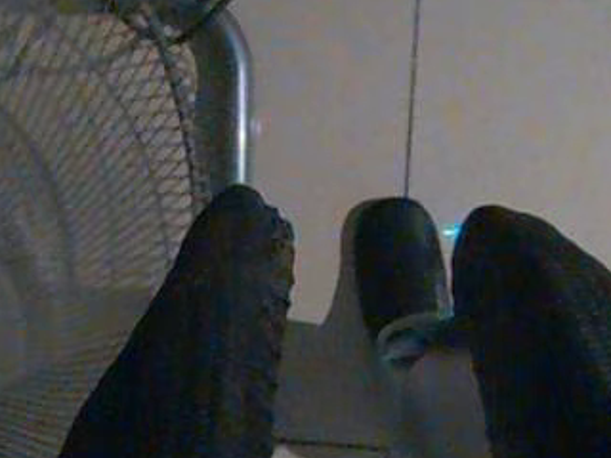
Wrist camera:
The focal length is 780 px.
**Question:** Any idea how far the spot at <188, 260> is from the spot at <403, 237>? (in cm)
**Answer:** around 52.5 centimeters

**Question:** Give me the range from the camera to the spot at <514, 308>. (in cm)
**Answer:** around 8.2 centimeters

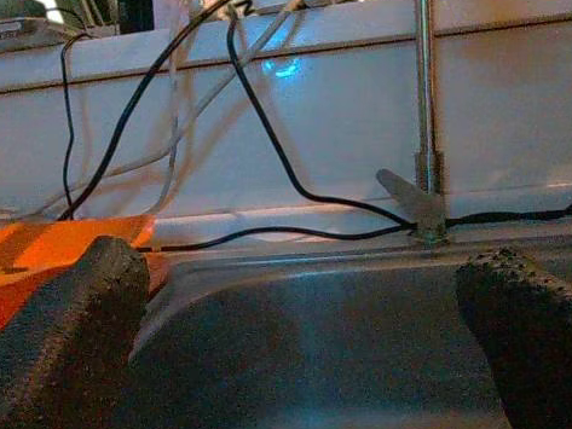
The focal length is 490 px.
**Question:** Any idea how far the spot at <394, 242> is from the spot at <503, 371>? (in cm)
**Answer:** around 40.4 centimeters

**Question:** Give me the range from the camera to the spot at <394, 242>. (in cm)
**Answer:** around 48.7 centimeters

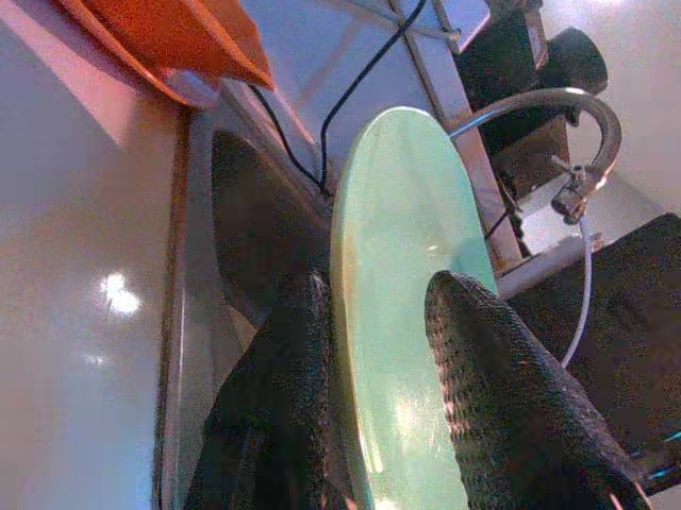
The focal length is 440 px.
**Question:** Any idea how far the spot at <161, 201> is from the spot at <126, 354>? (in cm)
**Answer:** around 9.1 centimeters

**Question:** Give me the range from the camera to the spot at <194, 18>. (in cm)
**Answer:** around 20.9 centimeters

